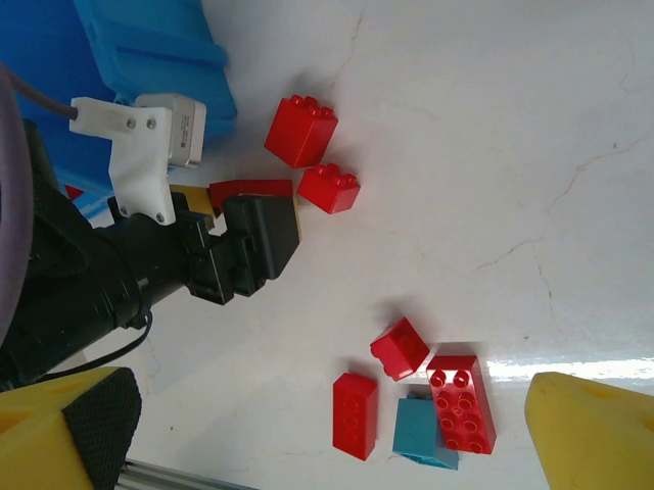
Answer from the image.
the small teal-blue plastic lego brick seen at (x=419, y=438) approach depth from the gripper tips (mm):
123
the long red plastic brick seen at (x=355, y=392) offset from fingertips (mm; count right and up and forward as positive):
(+21, -174, +162)
L/R offset from the jaws to the small teal-blue plastic lego brick seen at (x=419, y=438) (mm; use signs: + is right):
+64
Image vertical correction to aim the jaws at the small teal-blue plastic lego brick seen at (x=419, y=438):
down
